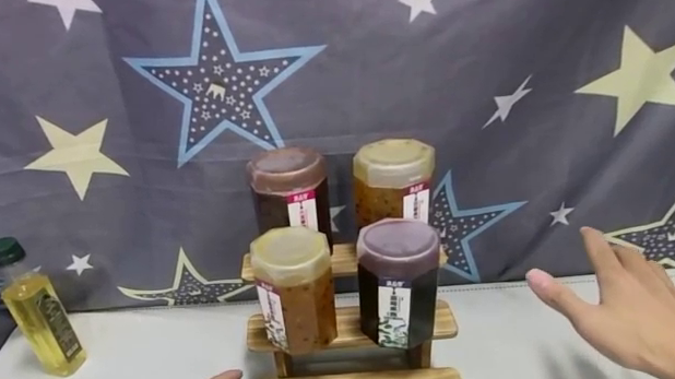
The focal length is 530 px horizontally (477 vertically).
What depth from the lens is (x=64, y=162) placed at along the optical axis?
57.4 cm

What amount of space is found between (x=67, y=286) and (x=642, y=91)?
0.70m

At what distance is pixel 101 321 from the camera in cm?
68.9

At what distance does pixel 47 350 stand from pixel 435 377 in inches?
17.28

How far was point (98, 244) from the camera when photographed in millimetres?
642

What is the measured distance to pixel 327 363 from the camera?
1.915 ft

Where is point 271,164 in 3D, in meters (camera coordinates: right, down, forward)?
(-0.059, -0.024, 0.469)

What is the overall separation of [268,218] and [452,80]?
0.736ft

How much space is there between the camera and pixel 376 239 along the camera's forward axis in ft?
1.43

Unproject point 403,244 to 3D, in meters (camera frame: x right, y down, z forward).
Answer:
(0.051, 0.050, 0.430)

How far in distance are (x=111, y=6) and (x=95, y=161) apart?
18.2 cm

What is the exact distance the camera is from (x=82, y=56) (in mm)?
531

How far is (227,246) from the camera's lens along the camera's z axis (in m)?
0.61

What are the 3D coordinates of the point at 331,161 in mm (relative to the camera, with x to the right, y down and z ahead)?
(-8, -31, 571)

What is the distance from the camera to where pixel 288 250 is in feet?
1.39

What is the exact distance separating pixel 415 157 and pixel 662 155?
11.94 inches

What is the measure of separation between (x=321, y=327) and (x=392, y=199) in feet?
0.46

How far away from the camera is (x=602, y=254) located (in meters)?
0.45
